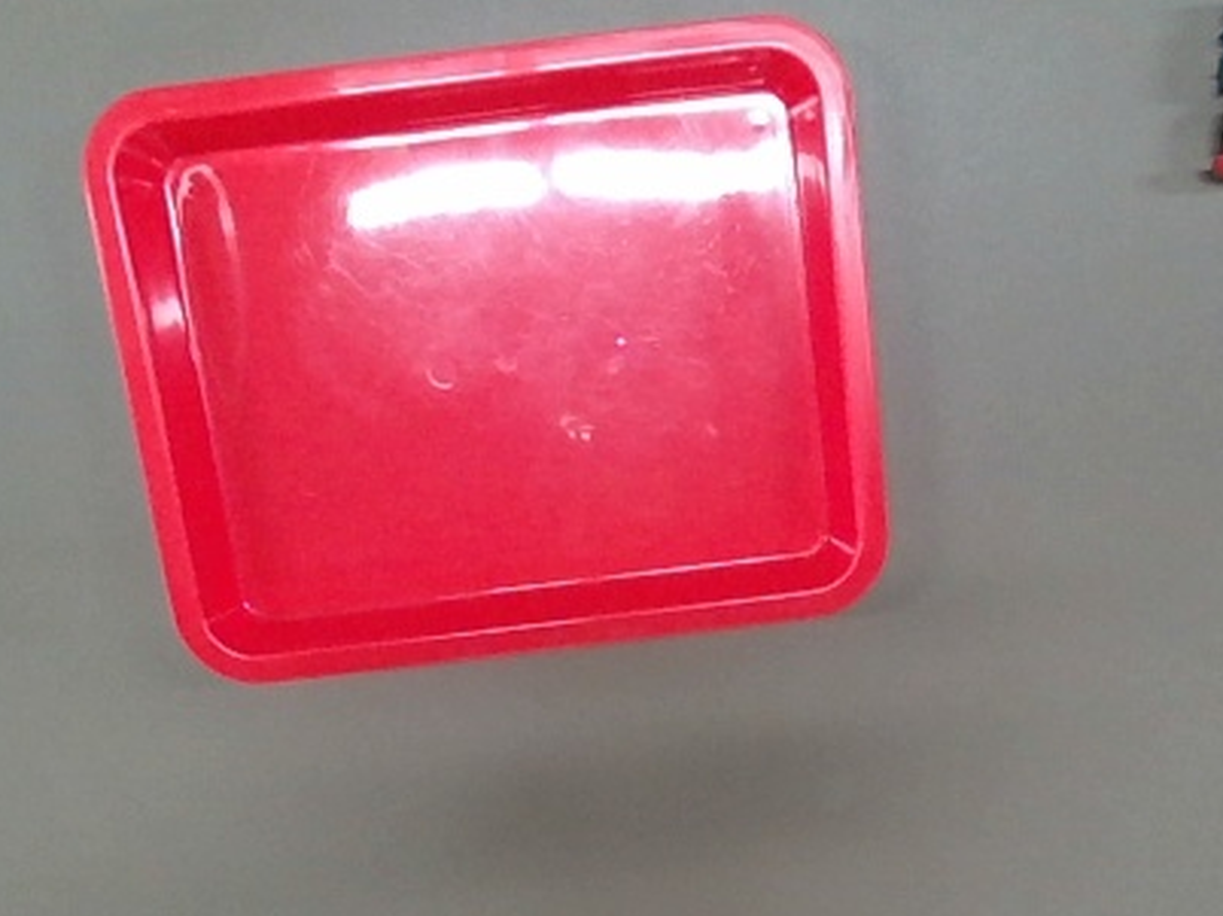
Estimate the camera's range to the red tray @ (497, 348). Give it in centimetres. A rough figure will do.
It's 55 centimetres away.
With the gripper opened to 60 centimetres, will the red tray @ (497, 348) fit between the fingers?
Yes
